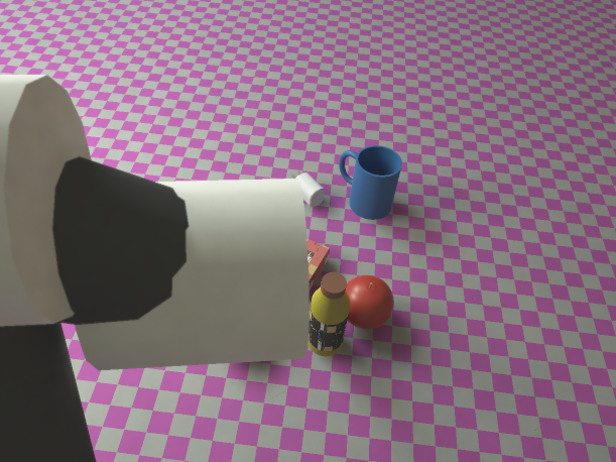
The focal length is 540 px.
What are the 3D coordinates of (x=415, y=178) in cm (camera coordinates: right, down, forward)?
(19.2, -9.4, 95.3)

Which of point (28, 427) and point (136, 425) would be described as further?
point (136, 425)

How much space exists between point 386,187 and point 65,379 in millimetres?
616

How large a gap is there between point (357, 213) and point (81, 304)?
2.183 ft

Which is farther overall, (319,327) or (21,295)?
(319,327)

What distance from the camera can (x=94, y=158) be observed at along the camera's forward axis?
0.94 m

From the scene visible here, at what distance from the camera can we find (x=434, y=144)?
1015mm

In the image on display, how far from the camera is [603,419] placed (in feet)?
2.24

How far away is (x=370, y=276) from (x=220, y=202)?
46.9 cm

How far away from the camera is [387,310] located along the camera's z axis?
2.333ft

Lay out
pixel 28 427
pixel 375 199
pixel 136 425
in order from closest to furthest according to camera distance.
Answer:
pixel 28 427 < pixel 136 425 < pixel 375 199

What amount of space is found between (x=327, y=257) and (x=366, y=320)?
13.8 cm

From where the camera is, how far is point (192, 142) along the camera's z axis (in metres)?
0.98

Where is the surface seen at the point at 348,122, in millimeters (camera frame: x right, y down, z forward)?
(79, -212, 1044)

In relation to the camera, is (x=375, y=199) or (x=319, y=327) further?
(x=375, y=199)

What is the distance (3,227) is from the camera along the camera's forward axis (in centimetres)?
18.9

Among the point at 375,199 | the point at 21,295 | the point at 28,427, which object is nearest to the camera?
the point at 21,295

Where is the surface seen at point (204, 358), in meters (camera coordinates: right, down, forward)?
(-0.057, 0.071, 0.296)

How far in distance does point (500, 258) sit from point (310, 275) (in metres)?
0.31

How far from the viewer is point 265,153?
0.97 meters

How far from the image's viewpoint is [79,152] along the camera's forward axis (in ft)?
0.88

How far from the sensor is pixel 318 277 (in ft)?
2.63

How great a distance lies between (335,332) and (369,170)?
32.4cm
